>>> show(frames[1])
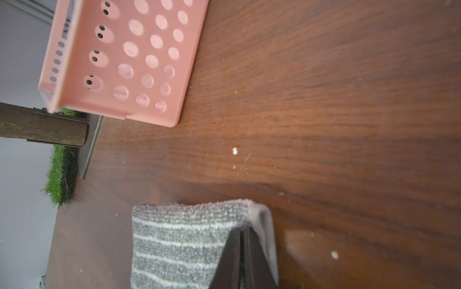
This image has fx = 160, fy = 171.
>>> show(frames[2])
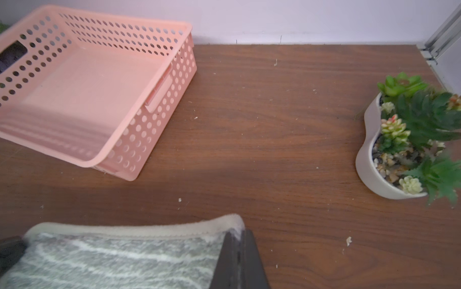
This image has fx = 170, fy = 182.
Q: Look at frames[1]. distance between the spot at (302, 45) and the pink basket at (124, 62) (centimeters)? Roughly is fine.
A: 12 cm
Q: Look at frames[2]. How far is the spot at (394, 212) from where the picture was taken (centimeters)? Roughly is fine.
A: 22 cm
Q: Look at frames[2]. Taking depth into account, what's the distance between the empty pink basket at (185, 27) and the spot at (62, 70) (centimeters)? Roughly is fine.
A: 32 cm
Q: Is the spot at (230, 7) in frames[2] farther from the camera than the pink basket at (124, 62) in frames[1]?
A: Yep
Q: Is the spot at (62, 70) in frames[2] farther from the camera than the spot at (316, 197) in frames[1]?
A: Yep
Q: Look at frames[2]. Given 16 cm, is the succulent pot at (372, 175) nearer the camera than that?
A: Nope
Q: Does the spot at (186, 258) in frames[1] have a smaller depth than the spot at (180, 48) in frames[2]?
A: Yep
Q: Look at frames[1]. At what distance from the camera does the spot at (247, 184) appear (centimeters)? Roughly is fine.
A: 11 cm
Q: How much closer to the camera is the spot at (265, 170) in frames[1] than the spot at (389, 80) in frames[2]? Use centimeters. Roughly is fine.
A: 13 cm
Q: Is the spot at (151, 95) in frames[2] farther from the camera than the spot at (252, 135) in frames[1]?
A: Yep
